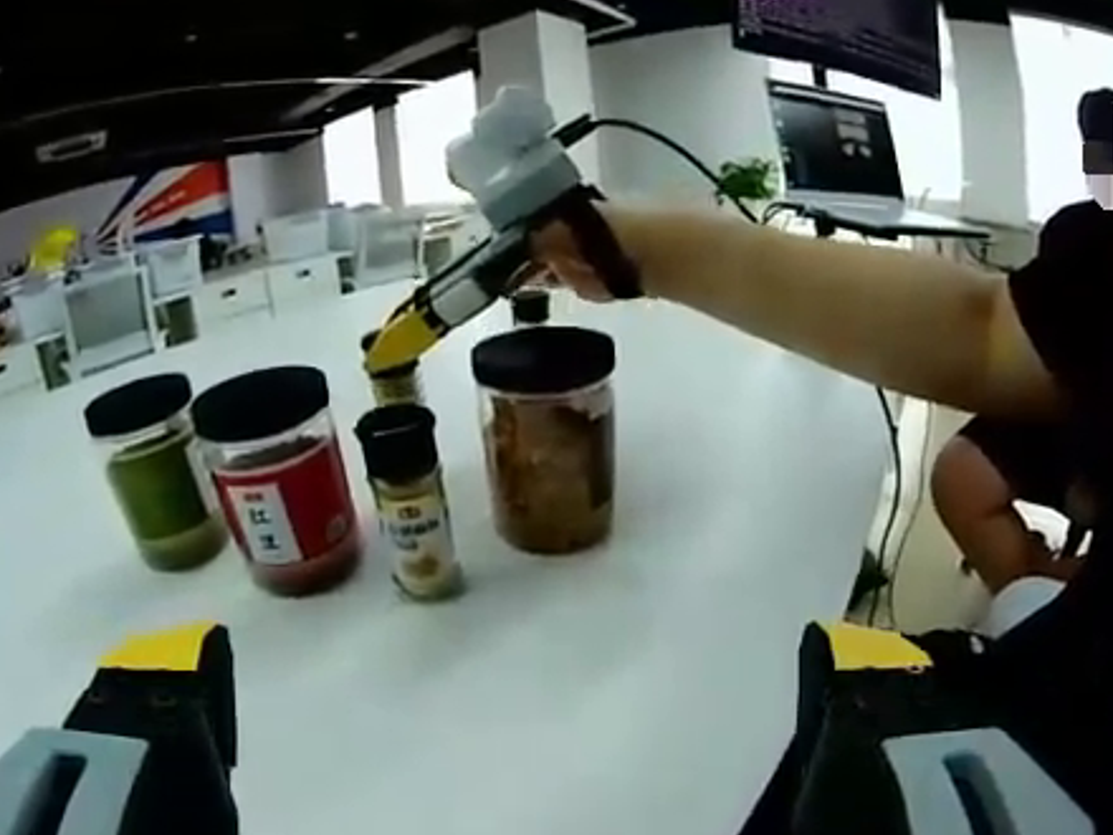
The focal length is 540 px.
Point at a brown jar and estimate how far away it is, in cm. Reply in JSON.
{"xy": [542, 378], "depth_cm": 28.3}
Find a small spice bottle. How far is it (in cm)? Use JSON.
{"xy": [398, 431], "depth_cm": 25.2}
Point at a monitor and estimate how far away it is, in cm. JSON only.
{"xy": [836, 145], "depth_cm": 83.4}
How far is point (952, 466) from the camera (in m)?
0.728
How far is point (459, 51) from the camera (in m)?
4.952
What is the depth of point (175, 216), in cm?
573.4
